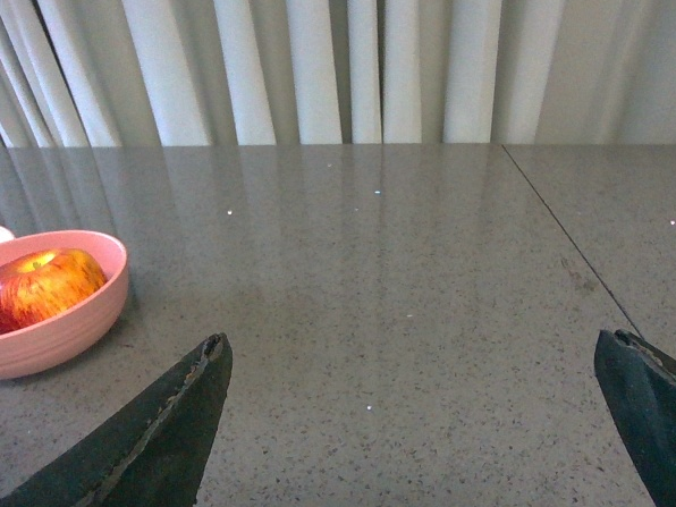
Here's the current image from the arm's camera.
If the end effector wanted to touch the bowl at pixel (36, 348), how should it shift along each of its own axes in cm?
left by 21, then down by 13, then forward by 13
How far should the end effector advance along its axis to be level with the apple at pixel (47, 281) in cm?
18
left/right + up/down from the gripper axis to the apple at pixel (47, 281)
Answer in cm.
left by 23, then down by 11
